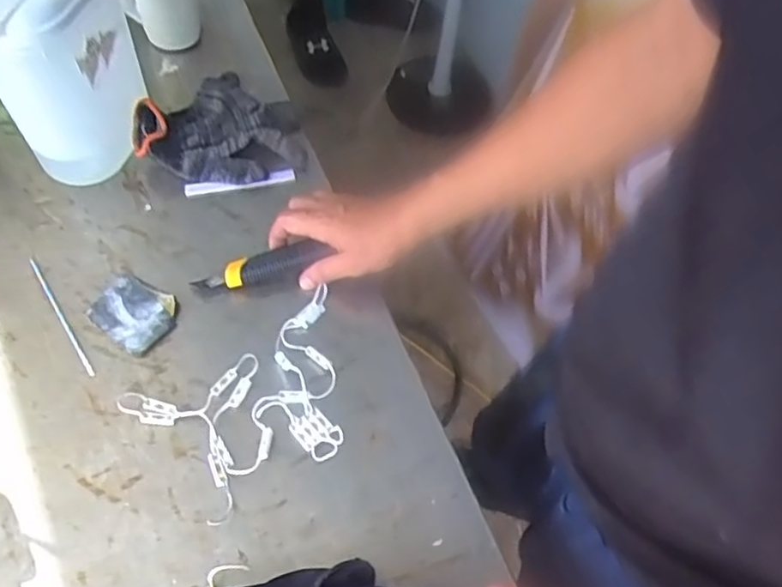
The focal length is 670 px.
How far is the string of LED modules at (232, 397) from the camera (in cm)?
56.2
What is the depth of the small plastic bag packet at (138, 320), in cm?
60.2
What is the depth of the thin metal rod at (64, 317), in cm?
59.9
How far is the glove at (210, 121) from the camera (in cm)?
68.3
